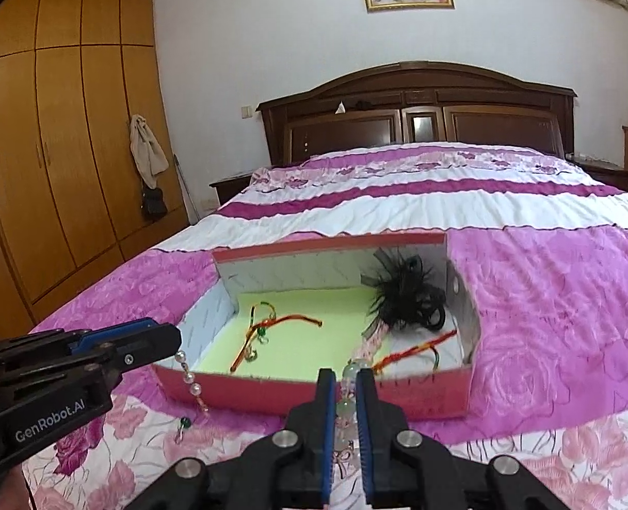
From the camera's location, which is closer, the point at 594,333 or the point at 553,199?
the point at 594,333

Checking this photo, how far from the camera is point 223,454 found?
0.202 m

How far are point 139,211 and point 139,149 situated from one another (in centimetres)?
45.1

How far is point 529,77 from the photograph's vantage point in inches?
55.96

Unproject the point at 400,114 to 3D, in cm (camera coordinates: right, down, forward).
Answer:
(49.3, -85.5, 172.1)

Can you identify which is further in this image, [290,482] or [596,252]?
[596,252]

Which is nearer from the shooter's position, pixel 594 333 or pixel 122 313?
pixel 594 333

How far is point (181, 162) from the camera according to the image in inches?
93.92

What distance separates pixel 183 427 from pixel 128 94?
8.111 feet

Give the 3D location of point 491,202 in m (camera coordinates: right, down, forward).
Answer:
(0.401, -0.134, 0.641)

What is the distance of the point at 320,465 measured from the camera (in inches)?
2.62

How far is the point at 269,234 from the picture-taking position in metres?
0.711

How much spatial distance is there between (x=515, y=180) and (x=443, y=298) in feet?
2.787

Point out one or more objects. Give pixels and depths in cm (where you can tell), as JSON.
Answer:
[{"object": "dark wooden headboard", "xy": [419, 111], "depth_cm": 168.8}, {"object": "pale green bead bracelet", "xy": [349, 412]}, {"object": "wardrobe", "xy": [58, 147]}]

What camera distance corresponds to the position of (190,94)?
212.8 centimetres

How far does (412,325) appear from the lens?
0.971ft

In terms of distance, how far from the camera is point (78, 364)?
0.322 ft

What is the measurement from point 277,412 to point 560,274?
0.366 m
